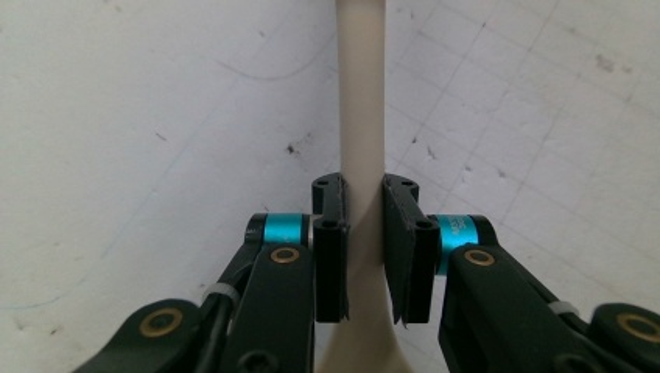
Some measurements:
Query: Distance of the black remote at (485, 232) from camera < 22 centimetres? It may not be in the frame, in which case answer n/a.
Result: n/a
